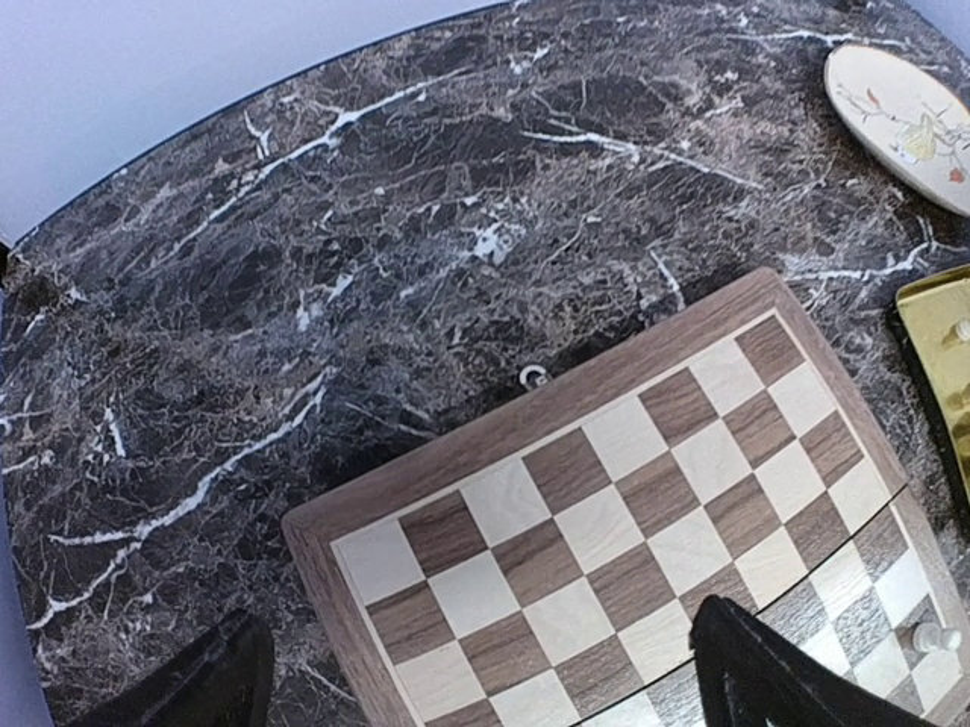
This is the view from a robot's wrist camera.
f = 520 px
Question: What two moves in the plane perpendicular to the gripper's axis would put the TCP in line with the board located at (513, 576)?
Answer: 1.4 cm right, then 8.0 cm down

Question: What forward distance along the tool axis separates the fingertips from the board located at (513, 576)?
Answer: Roughly 9.3 cm

